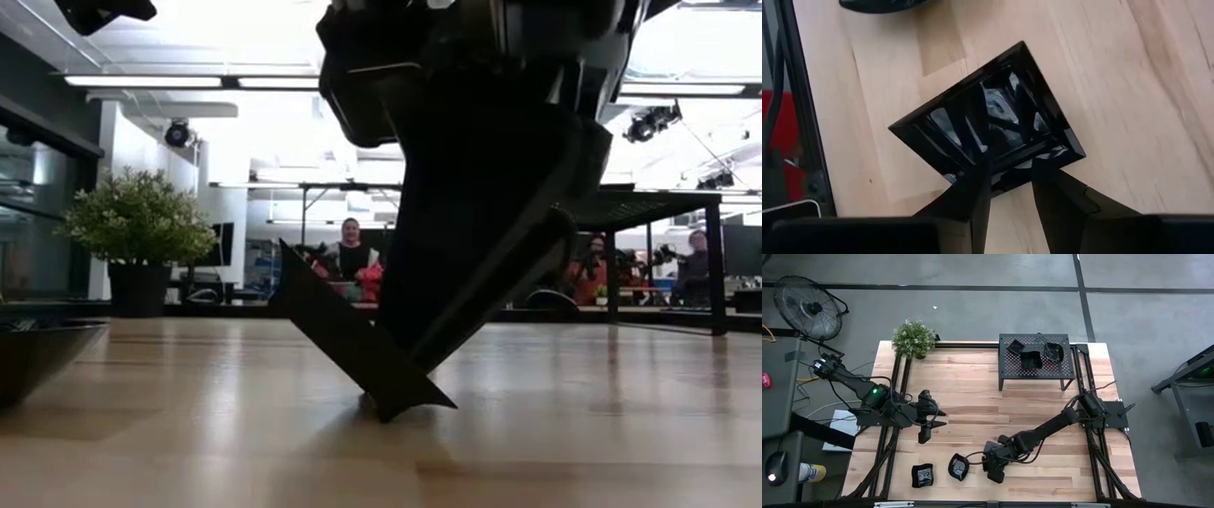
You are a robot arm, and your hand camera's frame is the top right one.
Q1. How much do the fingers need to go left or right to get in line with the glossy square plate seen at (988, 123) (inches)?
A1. 0.5 to the left

